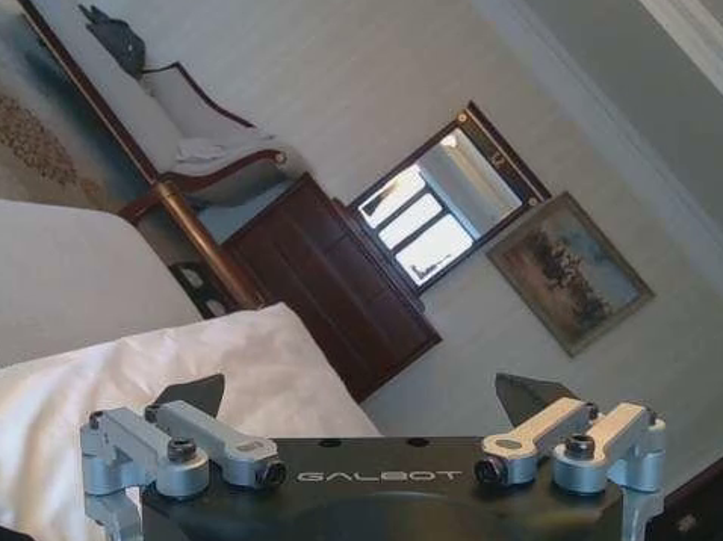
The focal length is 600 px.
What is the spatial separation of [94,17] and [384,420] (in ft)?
9.882

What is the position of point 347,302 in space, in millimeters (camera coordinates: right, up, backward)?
(-80, -174, -3244)

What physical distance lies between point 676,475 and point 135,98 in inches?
147.99

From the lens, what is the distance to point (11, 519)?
1.548ft

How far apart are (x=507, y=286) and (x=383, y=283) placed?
0.856m

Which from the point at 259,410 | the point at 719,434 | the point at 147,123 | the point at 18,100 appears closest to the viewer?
the point at 259,410

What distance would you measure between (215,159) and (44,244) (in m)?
1.941

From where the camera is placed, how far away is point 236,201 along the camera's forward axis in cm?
345.4

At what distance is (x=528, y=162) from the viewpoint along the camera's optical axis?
11.824 feet

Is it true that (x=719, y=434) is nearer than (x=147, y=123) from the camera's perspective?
No

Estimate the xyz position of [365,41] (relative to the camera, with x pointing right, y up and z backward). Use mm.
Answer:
(22, 1413, -3639)

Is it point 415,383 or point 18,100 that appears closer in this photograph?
point 18,100

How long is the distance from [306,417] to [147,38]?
3.279 meters

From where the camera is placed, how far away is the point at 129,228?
5.354 feet

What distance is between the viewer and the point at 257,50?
12.056 ft

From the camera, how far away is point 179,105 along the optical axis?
360.3cm

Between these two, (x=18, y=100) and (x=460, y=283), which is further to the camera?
(x=460, y=283)

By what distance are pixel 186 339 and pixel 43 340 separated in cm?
23.9

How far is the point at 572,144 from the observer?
358.7 cm

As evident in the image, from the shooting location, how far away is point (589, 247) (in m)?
3.593

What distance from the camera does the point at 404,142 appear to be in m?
3.642

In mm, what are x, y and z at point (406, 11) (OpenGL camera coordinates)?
(272, 1590, -3619)

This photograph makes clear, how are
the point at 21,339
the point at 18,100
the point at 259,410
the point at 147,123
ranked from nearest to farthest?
the point at 21,339, the point at 259,410, the point at 18,100, the point at 147,123
